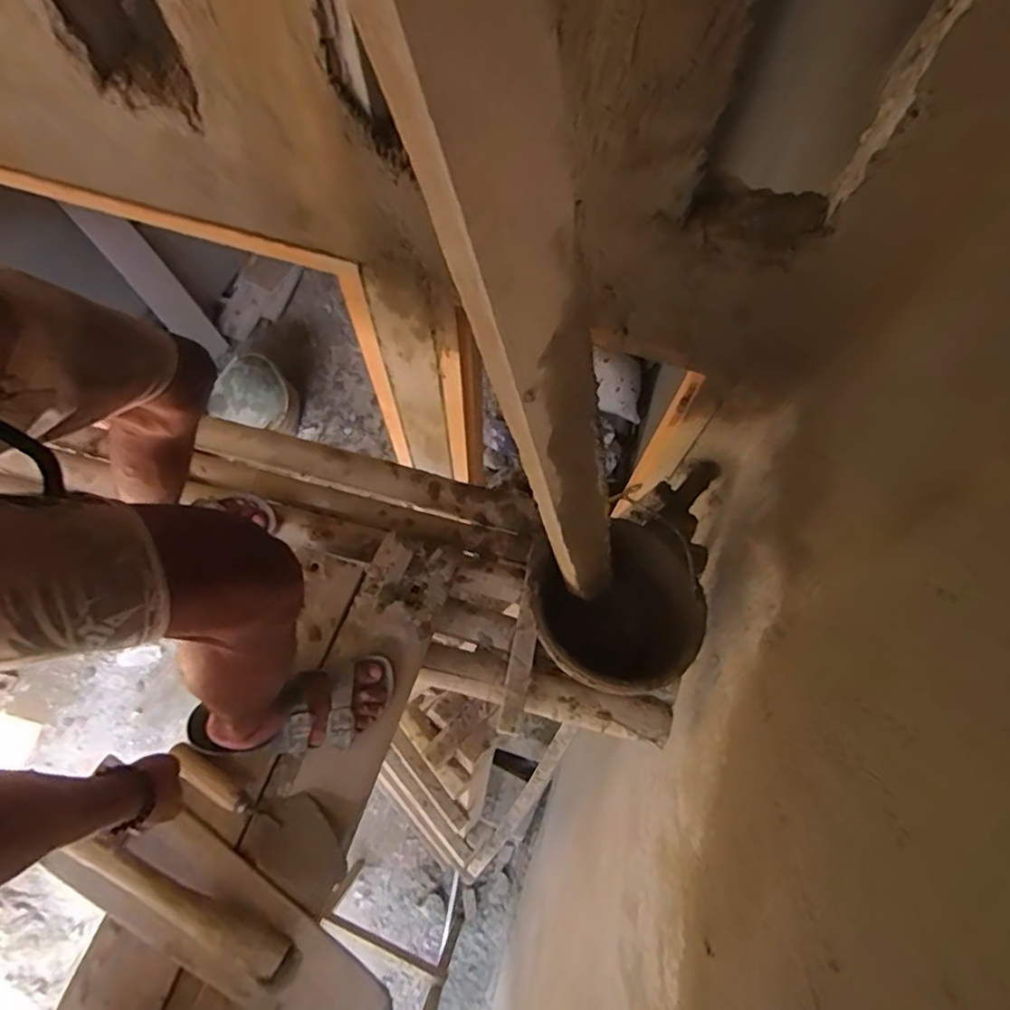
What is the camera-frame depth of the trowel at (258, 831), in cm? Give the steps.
Edge pixels: (178, 744), (336, 890)
True size parallel to the image plane ≈ 27.5 cm
Size in pixels = √((336 − 178)² + (890 − 744)²) = 215 px
Focal length ≈ 620 px
Depth = focal length × true size ÷ size in pixels = 620 × 27.5 ÷ 215 = 79.3 cm
